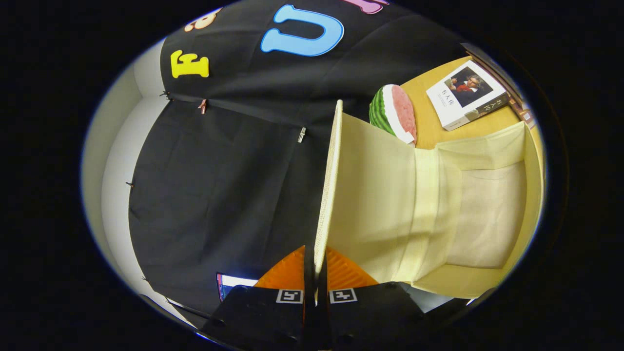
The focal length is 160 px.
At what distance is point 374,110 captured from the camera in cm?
44.7

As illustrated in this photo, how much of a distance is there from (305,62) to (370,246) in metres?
0.771

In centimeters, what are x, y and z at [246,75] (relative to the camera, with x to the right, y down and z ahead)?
(-35.3, -62.0, 57.7)

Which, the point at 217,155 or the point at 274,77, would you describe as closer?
the point at 274,77

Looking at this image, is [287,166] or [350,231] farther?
[287,166]

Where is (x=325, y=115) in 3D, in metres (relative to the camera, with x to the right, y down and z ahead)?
(0.054, -0.432, 0.833)

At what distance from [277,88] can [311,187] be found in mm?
663

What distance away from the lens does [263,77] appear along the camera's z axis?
0.600 meters

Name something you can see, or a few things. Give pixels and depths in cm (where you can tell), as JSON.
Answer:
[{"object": "white book", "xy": [465, 95]}, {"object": "watermelon-slice toy", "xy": [392, 114], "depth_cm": 38.0}, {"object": "yellow-orange table", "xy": [429, 126], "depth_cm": 37.2}, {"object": "storage box lid", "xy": [327, 185]}]

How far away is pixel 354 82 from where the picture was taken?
1.917 ft

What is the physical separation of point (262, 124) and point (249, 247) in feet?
2.681

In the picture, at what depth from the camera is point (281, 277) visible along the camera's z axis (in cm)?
8.8

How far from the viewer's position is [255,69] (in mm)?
544

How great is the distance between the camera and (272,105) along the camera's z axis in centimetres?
79.5

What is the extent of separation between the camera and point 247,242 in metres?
0.774

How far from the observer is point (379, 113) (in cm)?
42.3

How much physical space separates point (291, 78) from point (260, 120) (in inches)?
13.74

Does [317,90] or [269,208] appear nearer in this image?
[317,90]
